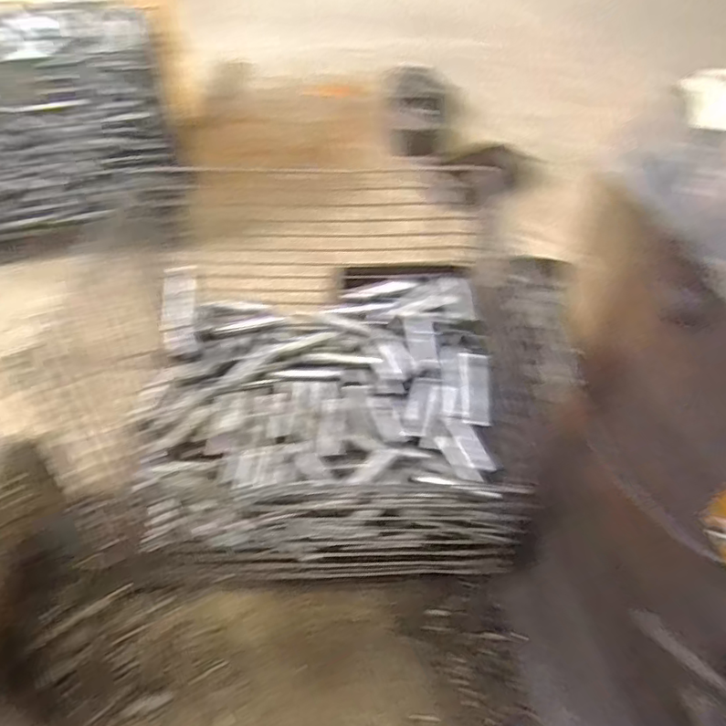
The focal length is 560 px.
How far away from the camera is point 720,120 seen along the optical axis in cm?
74.4

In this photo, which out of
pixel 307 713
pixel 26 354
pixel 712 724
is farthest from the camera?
pixel 307 713

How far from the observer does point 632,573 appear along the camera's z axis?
0.916 metres

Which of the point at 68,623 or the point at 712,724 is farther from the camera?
the point at 68,623

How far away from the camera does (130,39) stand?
1.993 m

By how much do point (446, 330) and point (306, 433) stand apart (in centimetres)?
47.4

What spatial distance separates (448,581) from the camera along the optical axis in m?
1.361

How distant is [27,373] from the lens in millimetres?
1071

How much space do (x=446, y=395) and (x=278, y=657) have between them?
2.460ft

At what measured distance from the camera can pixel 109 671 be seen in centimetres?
129.9

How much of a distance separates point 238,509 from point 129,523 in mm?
252

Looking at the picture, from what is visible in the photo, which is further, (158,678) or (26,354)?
(158,678)

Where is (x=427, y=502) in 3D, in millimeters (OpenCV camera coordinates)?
(148, 318, 1275)

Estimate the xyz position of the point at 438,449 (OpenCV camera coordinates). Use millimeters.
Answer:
(193, 221, 1424)

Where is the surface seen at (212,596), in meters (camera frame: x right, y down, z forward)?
(-0.372, 0.578, 1.385)

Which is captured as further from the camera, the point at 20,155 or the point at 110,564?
the point at 20,155

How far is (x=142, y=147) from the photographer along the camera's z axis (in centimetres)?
220.7

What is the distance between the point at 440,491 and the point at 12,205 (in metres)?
2.058

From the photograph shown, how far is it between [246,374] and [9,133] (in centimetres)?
143.0

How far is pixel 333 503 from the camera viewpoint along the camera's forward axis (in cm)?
132.9

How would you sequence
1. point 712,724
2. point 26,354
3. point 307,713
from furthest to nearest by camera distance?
point 307,713 → point 26,354 → point 712,724

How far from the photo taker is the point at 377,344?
5.448 feet

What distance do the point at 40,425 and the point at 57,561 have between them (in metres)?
0.358
